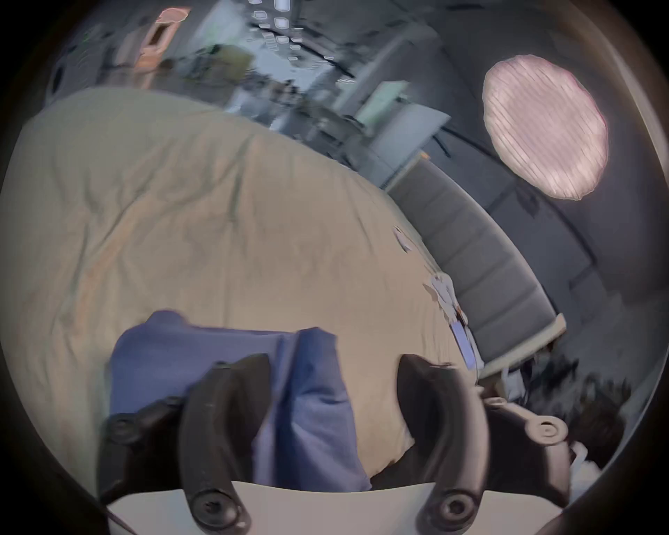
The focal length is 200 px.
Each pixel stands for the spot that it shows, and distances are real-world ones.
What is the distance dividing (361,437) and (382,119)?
14.959 feet

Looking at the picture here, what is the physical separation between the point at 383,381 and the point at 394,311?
18.1cm

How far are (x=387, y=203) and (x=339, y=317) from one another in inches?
39.20

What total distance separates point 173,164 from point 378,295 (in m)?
0.516

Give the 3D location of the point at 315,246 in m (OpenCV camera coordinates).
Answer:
(-0.038, -0.045, 0.397)

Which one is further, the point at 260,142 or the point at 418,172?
the point at 418,172

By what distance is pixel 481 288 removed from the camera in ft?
2.207

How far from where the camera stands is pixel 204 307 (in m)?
0.186

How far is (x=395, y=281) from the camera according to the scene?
532mm

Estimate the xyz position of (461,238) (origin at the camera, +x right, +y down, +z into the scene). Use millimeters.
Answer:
(577, -136, 783)

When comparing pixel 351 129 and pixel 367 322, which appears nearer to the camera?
pixel 367 322

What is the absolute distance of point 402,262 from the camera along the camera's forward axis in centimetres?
65.2

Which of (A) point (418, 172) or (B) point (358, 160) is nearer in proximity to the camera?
(A) point (418, 172)

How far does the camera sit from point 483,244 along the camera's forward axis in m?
0.696

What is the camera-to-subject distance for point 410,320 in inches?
17.84

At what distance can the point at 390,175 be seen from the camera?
2640 mm

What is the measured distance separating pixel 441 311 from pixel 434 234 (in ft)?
1.448

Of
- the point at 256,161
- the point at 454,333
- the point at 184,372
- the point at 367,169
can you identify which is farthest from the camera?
the point at 367,169

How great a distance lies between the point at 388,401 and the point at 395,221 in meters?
0.866

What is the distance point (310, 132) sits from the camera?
3100mm

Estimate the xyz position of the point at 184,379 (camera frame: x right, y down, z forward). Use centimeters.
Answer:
(-12.7, 9.3, 11.8)

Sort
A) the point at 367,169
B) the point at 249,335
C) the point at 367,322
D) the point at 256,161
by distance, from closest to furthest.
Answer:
the point at 249,335
the point at 367,322
the point at 256,161
the point at 367,169

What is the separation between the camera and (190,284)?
0.189 m
